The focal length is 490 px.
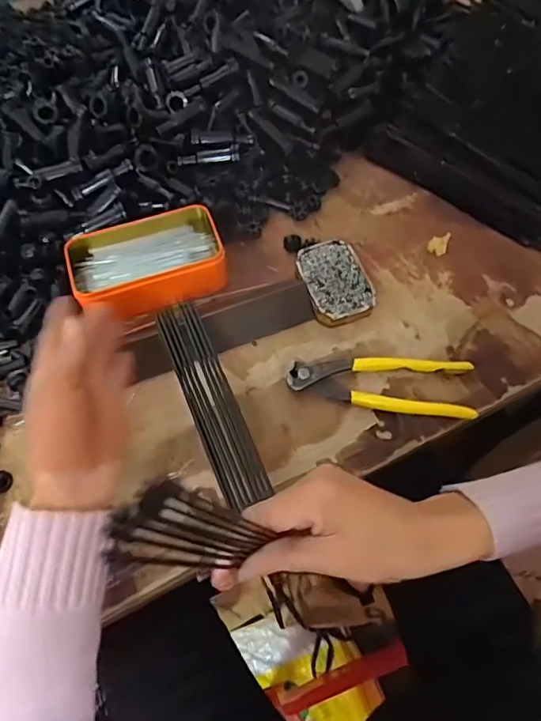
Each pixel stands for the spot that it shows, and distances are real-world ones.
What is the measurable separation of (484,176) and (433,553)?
415 mm

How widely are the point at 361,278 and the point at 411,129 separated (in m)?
0.211

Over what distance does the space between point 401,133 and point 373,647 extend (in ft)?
3.021

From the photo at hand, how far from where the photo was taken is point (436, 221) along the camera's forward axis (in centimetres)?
52.1

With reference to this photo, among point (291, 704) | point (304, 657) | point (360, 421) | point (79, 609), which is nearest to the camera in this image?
point (79, 609)

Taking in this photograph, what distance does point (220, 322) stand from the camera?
1.508 feet

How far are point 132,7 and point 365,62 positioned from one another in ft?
1.083

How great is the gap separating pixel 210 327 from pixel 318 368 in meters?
0.108

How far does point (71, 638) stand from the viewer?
290 millimetres

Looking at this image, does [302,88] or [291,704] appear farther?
[291,704]

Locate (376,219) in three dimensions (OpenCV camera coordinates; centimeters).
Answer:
(11.5, -15.4, 53.0)

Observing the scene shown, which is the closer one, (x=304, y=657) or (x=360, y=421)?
(x=360, y=421)

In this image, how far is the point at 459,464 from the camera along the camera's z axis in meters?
0.728

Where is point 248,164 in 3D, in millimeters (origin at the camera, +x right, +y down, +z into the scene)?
(-23, -212, 526)

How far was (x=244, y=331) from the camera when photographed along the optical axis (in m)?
0.465

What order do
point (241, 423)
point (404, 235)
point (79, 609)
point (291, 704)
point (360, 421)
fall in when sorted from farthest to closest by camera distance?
point (291, 704) > point (404, 235) > point (360, 421) > point (241, 423) > point (79, 609)

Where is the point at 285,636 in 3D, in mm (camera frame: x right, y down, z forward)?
(31, 552, 974)

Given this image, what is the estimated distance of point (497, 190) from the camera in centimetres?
52.4

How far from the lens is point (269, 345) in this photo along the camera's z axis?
1.527 ft

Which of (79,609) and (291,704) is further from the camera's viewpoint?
(291,704)

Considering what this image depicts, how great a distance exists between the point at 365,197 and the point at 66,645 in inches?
19.26

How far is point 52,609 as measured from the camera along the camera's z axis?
28.4cm

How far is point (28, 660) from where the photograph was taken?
274mm
